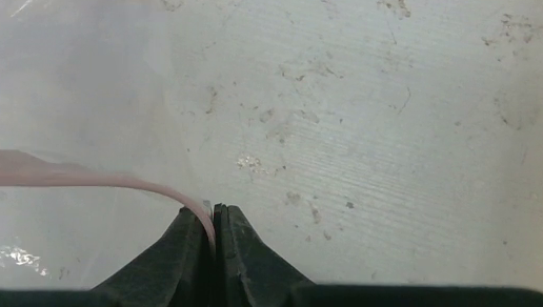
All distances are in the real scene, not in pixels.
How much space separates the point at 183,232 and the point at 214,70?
0.216 m

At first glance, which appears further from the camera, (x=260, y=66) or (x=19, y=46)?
(x=19, y=46)

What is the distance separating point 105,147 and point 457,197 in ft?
0.743

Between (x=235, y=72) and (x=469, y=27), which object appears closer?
(x=469, y=27)

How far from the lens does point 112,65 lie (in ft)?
1.054

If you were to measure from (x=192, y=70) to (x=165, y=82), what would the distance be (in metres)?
0.021

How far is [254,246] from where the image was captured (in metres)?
0.103

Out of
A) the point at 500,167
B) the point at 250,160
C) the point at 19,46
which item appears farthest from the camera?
the point at 19,46

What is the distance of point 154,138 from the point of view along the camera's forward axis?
1.011 ft

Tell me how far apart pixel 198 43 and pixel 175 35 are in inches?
0.80

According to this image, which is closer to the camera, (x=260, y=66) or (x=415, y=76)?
(x=415, y=76)

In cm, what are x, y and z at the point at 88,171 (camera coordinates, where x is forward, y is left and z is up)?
(31.3, 13.0, -1.3)

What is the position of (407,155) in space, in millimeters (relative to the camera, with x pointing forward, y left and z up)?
(274, -78, -1)

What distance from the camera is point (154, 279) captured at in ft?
0.269

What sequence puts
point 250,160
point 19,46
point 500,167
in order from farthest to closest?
point 19,46 → point 250,160 → point 500,167

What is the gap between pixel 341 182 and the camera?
278mm

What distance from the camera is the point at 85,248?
30.4cm

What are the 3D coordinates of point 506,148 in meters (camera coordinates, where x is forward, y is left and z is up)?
(0.264, -0.127, 0.003)

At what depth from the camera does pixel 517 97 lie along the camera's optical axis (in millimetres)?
268

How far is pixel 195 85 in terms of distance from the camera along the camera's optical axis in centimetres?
31.2

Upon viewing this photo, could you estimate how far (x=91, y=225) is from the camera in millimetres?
307

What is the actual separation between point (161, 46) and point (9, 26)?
140 mm

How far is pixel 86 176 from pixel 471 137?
0.814 ft
